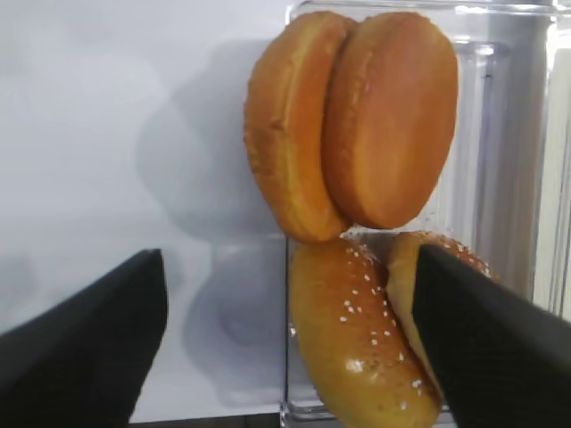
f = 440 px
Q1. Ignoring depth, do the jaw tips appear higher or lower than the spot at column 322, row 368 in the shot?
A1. higher

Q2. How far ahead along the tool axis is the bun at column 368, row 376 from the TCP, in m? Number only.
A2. 0.023

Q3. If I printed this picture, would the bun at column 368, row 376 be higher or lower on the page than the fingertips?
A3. lower

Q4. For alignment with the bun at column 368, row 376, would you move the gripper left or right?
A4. right

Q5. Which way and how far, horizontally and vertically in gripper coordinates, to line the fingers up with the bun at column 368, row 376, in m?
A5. right by 0.029, down by 0.052

